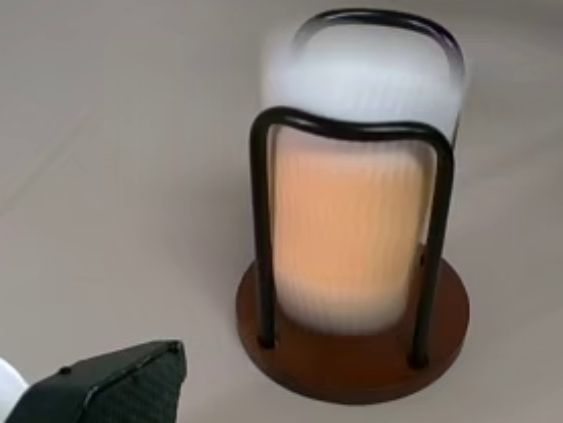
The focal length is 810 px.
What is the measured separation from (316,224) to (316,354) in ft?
0.230

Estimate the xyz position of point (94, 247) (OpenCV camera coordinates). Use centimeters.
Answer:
(-9.2, 1.9, 40.6)

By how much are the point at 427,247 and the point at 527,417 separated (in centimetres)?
8.8

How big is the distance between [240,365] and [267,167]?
102 millimetres

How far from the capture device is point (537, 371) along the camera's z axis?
0.336 m

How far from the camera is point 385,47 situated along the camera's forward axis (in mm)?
298

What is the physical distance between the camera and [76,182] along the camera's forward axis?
1.473ft

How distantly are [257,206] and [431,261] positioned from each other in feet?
0.226

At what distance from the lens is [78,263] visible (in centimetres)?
39.7

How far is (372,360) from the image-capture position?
331 mm

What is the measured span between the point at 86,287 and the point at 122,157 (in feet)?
0.344

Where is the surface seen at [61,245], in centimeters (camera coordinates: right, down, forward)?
(-10.8, 1.8, 40.8)

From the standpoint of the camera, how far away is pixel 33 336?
36.1 centimetres

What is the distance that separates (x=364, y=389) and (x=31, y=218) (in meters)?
0.203

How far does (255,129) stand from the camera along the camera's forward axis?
0.276m

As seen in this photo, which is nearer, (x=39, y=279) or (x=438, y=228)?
(x=438, y=228)

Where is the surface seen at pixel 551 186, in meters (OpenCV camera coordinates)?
(0.149, -0.014, 0.433)

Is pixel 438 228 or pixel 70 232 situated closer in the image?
pixel 438 228

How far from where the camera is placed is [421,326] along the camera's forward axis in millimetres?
315

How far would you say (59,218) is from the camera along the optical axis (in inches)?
16.71
